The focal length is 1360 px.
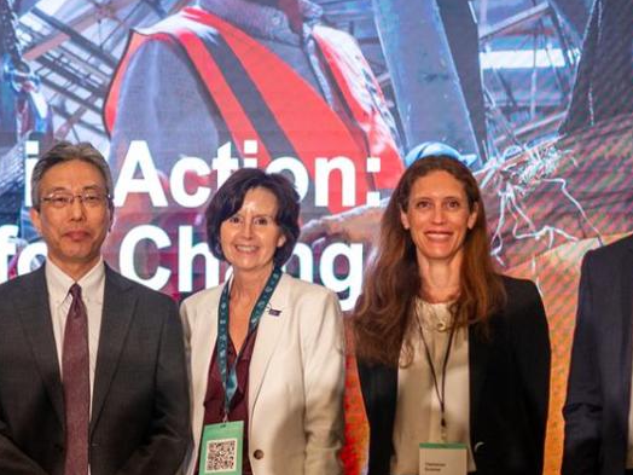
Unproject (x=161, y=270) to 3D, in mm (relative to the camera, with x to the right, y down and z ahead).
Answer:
(-515, 108, 4492)

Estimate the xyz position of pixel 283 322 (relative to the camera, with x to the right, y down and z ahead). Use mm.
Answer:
(-82, 208, 3349)

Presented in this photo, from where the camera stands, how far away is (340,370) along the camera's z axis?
11.0 feet

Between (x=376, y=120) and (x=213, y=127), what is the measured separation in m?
0.54

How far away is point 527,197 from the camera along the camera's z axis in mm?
4432

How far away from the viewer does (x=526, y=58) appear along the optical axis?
4.44 m

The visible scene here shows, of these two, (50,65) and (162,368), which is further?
(50,65)

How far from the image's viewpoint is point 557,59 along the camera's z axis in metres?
4.43

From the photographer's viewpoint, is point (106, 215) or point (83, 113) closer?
point (106, 215)

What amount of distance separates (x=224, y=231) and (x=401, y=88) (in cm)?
121

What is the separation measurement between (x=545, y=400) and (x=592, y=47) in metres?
1.64

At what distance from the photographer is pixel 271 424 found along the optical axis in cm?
325

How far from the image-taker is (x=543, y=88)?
4.43 meters

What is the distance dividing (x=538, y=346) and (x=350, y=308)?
134cm

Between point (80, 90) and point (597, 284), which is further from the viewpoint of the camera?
point (80, 90)

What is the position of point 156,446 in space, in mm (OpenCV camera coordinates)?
(-369, 482, 3119)

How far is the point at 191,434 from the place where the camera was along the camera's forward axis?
322cm

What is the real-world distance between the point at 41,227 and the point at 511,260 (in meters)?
1.73

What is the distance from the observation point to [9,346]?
3158mm

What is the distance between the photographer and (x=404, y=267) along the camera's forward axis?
3.30 meters

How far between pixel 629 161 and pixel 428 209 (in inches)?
56.2
